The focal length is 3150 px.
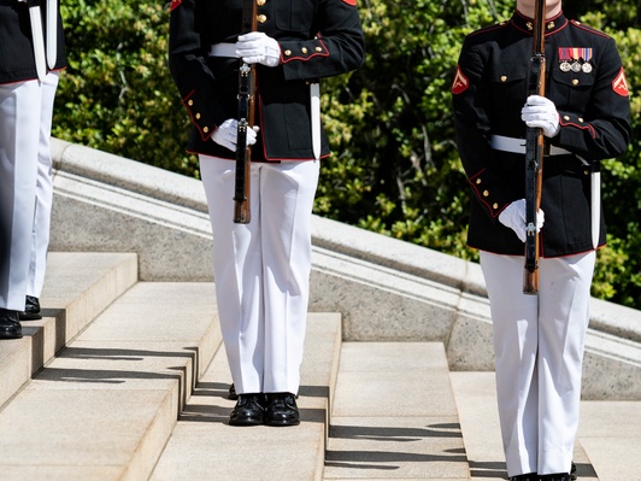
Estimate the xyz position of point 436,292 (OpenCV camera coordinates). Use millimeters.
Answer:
(654, 292, 17697)

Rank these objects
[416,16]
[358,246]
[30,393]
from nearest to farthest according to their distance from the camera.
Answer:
[30,393] → [358,246] → [416,16]

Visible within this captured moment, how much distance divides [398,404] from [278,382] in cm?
282

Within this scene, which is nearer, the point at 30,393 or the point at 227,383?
the point at 30,393

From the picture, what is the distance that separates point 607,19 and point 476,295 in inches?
646

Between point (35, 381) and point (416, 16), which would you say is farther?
point (416, 16)

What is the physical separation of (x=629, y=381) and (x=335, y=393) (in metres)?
2.90

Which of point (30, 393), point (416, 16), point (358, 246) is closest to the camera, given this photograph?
point (30, 393)

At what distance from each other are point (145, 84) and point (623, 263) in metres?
5.05

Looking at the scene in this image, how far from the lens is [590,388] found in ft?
56.8

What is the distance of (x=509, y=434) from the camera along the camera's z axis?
11.8 meters

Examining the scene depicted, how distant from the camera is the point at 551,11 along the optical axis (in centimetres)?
1195

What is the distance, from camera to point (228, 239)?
11799 mm

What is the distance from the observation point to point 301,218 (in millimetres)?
11906

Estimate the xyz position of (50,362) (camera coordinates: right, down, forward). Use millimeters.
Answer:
(-1058, 476, 12367)

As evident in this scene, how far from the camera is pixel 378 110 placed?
32107 mm

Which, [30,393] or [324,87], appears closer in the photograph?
[30,393]

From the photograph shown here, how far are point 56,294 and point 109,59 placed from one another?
1804 cm

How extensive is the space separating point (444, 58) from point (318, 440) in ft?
61.2

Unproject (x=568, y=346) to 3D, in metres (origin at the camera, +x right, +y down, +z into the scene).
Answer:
(0.92, 0.39, 11.70)

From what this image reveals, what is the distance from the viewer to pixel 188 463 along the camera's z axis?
10.6 meters

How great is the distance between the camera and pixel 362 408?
47.3ft

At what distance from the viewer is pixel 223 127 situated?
1152cm
